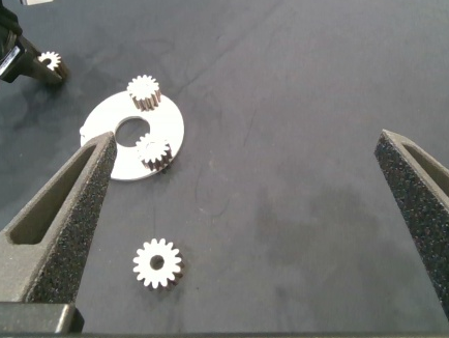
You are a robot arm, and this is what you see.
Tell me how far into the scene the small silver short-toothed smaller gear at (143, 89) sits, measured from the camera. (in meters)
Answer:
0.451
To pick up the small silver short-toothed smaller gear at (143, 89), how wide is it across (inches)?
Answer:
1.6
